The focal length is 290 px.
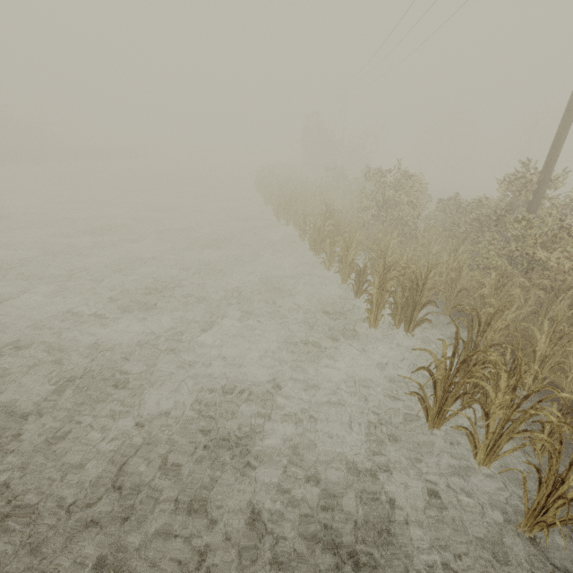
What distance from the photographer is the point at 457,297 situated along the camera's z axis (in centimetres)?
845

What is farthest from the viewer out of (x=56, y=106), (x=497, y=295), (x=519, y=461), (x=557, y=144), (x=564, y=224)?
(x=56, y=106)

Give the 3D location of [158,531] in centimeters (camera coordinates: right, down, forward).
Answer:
(-141, 271, 318)

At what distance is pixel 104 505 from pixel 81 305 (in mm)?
5255

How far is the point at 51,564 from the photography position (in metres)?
2.87

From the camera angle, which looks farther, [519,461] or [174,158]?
[174,158]

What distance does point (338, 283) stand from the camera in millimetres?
9617

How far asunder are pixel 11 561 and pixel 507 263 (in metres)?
10.3

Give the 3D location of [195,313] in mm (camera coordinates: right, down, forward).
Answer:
(-2292, 689, 7227)

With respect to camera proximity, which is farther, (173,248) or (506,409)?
(173,248)

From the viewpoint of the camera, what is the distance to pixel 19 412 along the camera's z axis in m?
4.36

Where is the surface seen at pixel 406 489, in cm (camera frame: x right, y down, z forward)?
(158, 268, 379)

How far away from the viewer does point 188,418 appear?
449cm

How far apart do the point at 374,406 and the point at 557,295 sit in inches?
185

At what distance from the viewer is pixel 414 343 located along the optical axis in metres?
6.76

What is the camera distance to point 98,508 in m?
3.33

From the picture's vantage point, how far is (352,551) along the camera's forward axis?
10.3 ft

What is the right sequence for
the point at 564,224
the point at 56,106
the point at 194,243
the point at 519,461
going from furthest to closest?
the point at 56,106 → the point at 194,243 → the point at 564,224 → the point at 519,461

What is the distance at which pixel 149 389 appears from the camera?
4938mm

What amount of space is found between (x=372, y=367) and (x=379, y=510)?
2698 millimetres

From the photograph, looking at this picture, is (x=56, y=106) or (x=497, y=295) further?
(x=56, y=106)

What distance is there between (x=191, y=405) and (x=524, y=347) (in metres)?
7.24

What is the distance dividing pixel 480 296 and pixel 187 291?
7.65 metres
